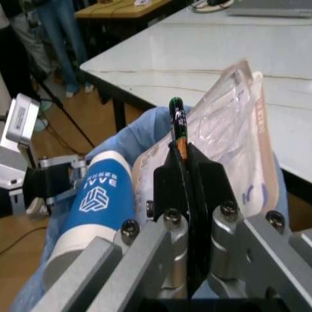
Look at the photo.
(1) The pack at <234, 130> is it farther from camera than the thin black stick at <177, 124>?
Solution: Yes
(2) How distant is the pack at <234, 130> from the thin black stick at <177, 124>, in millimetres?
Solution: Roughly 64 mm
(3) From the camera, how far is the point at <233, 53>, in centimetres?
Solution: Roughly 59.1 cm
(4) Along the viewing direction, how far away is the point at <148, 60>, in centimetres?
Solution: Roughly 70.4 cm
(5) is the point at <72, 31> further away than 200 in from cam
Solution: No
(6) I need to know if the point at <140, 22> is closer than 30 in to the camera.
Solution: No
